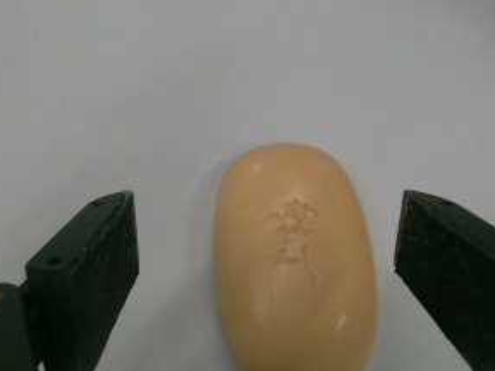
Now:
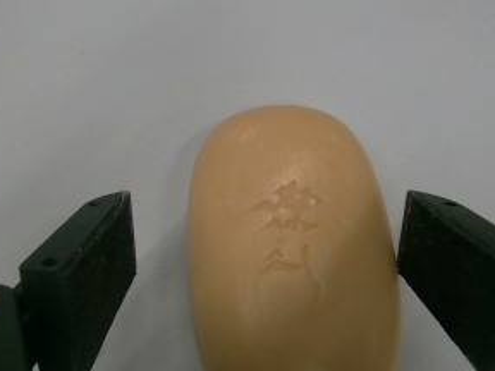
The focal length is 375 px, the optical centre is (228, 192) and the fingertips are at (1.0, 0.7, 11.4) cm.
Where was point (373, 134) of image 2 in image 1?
[358, 167]
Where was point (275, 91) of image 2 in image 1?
[281, 132]
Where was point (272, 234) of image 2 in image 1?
[280, 236]
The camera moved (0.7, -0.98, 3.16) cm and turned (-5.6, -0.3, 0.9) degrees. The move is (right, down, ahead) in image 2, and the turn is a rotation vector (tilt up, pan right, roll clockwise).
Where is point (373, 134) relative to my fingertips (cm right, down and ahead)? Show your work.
Match in image 1: (358, 167)
Lens distortion: small
Corrected for the turn = (358, 167) rotated by (5.6, 0.3, -0.9) degrees = (361, 128)
Disparity in x = 361 - 373 = -12 px
Pixels from centre = 361 - 228 = 133 px
Depth = (focal length * move right - pixels from centre * move ahead) / disparity = (375 * 0.7 - 133 * 3.16) / (-12) = (262.5 - 420.28) / (-12) = -157.78 / (-12) = 13.1 cm
Right of the camera = (x - centre x) * depth / focal length = (373 - 228) * 13.1 / 375 = 5.1 cm
Down from the camera = (y - centre y) * depth / focal length = (134 - 192) * 13.1 / 375 = -2.0 cm
From the fingertips = (right, down, depth) - fingertips = (5.1, -2.0, 13.1) - (1.0, 0.7, 11.4) = (4.1, -2.7, 1.7) cm
Between the fingers? no
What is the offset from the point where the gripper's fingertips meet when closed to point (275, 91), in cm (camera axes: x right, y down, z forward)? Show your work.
Match in image 1: (281, 132)
Lens distortion: small
Corrected for the turn = (281, 132) rotated by (5.6, 0.3, -0.9) degrees = (283, 93)
Disparity in x = 283 - 275 = 8 px, too small to triangulate
Depth by eye: about 14.2 cm
Right of the camera = (x - centre x) * depth / focal length = (275 - 228) * 14.2 / 375 = 1.8 cm
Down from the camera = (y - centre y) * depth / focal length = (91 - 192) * 14.2 / 375 = -3.8 cm
From the fingertips = (right, down, depth) - fingertips = (1.8, -3.8, 14.2) - (1.0, 0.7, 11.4) = (0.8, -4.5, 2.8) cm
Between the fingers? no
